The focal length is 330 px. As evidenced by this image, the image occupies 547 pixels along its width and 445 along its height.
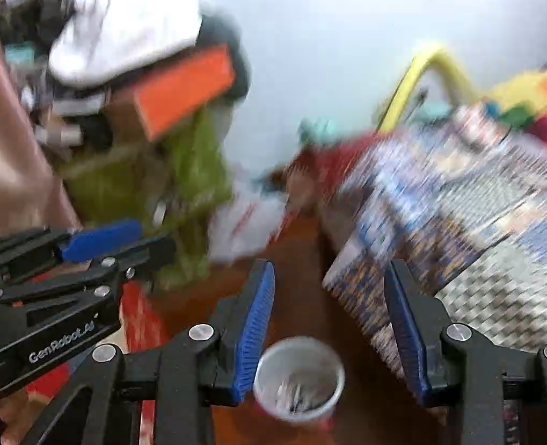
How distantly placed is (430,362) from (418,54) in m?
1.569

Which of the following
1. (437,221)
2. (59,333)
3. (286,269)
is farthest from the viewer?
(286,269)

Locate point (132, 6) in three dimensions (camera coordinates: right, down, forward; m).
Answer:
(-0.353, -0.480, 0.602)

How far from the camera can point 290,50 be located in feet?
3.733

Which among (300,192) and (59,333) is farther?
(300,192)

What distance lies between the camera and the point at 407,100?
1341 millimetres

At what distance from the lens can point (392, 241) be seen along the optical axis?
544 mm

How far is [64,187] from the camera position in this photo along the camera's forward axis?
2.284 ft

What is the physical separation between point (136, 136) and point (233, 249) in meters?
0.591

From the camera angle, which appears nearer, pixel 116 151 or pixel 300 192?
pixel 116 151

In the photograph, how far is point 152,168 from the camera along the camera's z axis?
78.5 centimetres

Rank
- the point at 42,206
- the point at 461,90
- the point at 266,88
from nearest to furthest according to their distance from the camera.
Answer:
1. the point at 42,206
2. the point at 266,88
3. the point at 461,90

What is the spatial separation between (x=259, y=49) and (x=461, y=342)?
1234mm

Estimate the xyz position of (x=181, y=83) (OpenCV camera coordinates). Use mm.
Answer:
(-198, -278, 622)

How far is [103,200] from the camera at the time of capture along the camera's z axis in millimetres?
748

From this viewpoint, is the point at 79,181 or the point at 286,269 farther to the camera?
the point at 286,269

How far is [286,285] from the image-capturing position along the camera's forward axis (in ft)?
3.495

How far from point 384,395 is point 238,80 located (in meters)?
1.021

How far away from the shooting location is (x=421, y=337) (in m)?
0.082

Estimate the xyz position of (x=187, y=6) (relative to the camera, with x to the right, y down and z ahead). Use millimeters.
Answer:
(-232, -511, 667)

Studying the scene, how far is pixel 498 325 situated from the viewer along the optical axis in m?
0.386

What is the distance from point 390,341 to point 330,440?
14.30 inches

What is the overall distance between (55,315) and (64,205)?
734 mm
